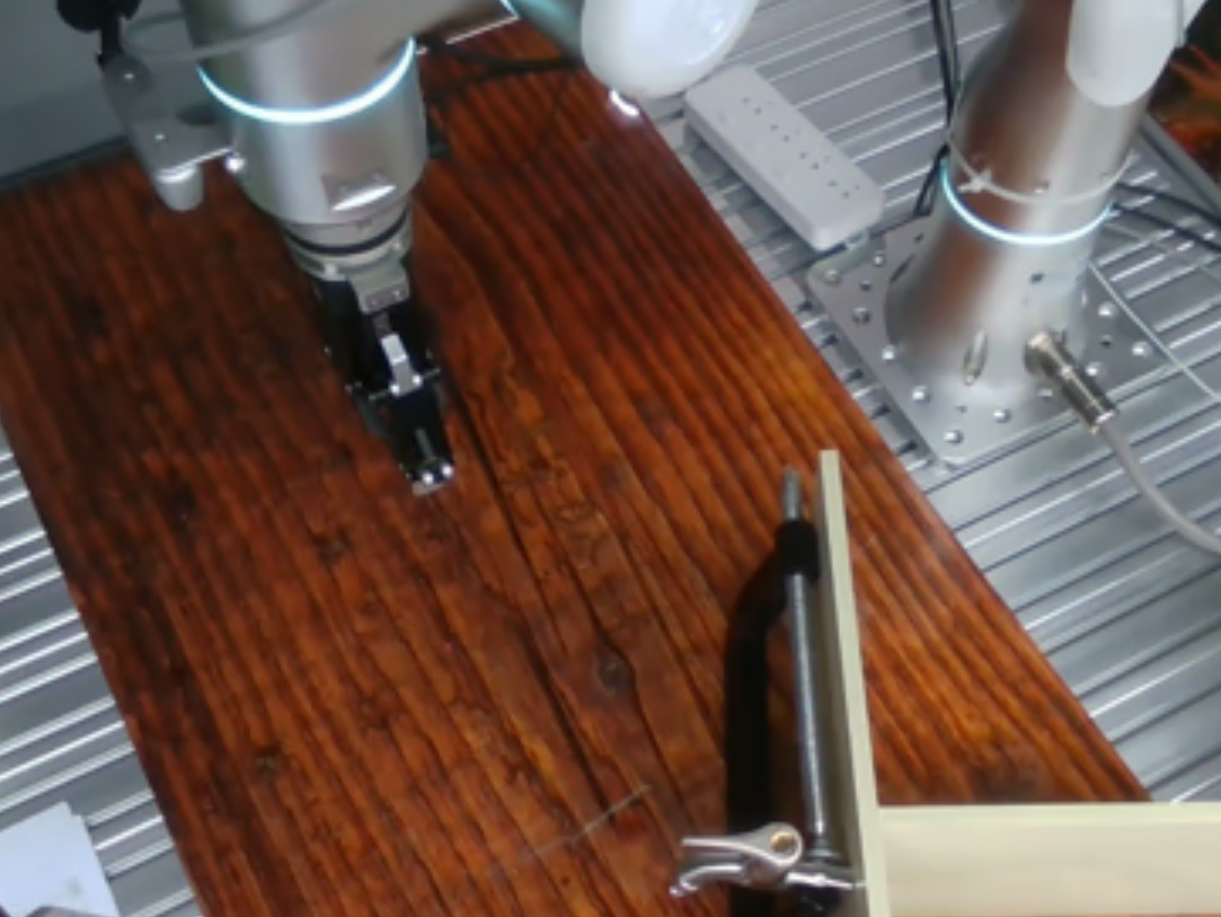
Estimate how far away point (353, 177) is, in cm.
74.8
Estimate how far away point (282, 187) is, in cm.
75.0
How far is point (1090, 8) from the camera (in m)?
0.917
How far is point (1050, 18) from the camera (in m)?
0.951
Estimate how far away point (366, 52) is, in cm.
69.4
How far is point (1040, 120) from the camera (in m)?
1.017
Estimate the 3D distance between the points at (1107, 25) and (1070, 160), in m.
0.126
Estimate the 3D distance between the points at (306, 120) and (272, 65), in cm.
3.3
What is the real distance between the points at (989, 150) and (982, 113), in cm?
2.6
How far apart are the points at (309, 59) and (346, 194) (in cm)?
8.5
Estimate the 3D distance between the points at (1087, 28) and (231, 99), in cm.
51.4
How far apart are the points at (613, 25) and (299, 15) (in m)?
0.135
